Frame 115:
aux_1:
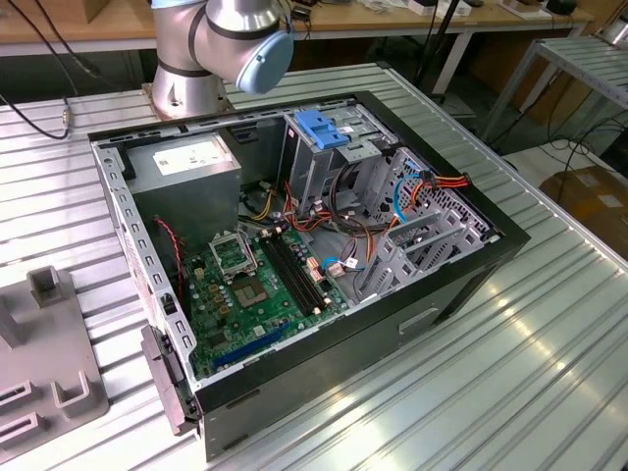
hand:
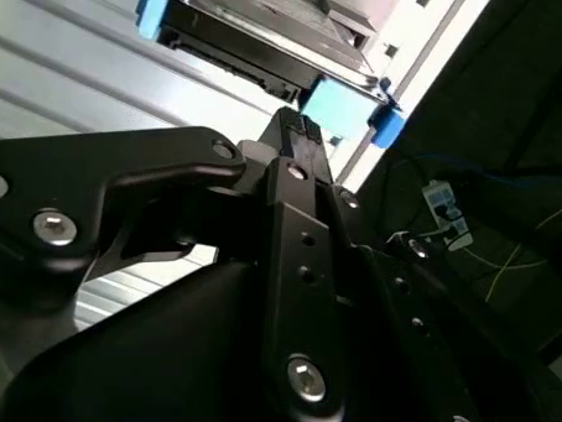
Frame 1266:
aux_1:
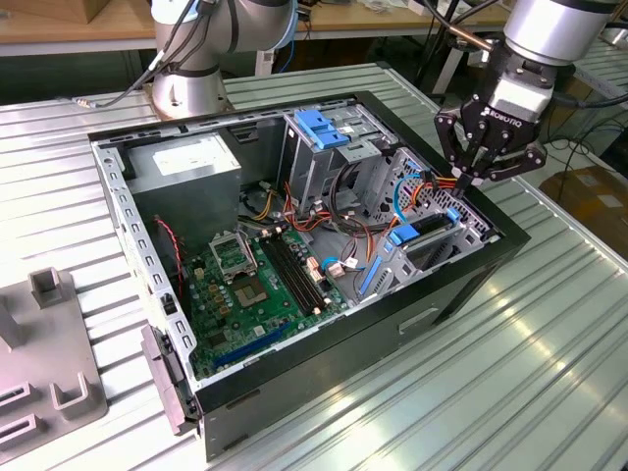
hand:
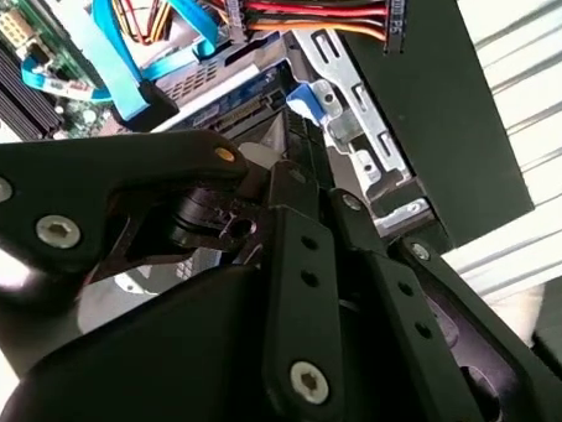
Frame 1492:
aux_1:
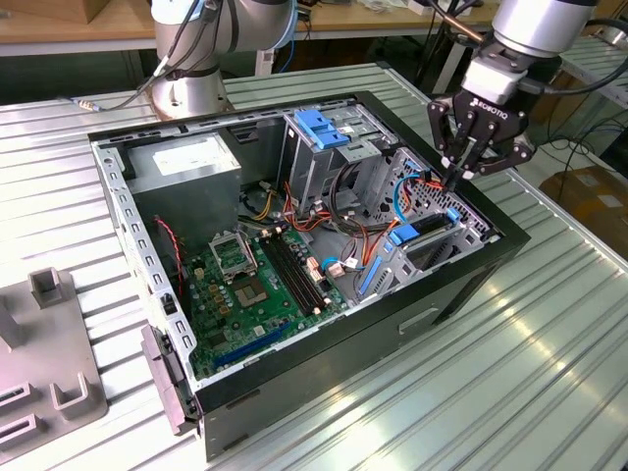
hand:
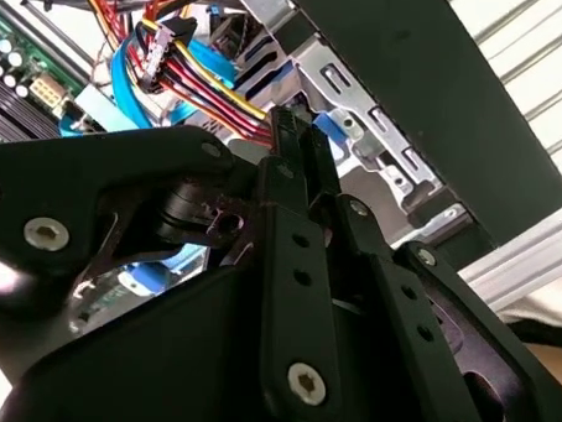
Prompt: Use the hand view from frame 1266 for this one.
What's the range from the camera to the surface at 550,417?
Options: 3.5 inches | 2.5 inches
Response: 3.5 inches

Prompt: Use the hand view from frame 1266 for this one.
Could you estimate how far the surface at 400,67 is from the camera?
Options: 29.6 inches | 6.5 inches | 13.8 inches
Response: 6.5 inches

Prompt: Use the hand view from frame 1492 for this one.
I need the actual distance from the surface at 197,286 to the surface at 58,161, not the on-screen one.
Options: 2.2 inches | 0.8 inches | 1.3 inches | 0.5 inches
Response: 1.3 inches

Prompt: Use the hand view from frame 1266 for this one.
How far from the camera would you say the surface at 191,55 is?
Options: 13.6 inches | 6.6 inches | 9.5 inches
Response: 9.5 inches

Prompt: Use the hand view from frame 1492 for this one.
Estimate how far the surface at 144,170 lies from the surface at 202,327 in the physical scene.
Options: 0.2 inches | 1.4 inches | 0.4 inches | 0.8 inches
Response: 1.4 inches

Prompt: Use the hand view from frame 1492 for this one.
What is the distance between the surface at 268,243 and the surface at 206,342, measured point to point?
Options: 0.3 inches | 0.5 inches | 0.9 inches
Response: 0.9 inches

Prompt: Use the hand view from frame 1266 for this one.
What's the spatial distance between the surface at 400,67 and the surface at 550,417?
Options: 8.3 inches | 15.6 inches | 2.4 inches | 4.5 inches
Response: 4.5 inches

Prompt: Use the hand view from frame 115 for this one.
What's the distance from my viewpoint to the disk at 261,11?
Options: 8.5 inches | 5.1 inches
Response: 8.5 inches

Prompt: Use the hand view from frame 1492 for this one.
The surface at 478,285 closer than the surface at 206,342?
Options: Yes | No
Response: No

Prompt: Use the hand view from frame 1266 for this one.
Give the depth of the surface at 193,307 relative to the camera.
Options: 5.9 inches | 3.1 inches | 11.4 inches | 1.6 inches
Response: 3.1 inches

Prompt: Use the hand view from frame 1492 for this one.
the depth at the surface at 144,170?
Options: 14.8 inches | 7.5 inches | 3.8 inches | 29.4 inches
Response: 3.8 inches

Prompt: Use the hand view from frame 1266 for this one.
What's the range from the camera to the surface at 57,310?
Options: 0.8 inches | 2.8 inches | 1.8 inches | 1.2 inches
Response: 2.8 inches

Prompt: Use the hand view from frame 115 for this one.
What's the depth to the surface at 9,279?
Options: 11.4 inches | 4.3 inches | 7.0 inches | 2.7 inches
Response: 2.7 inches

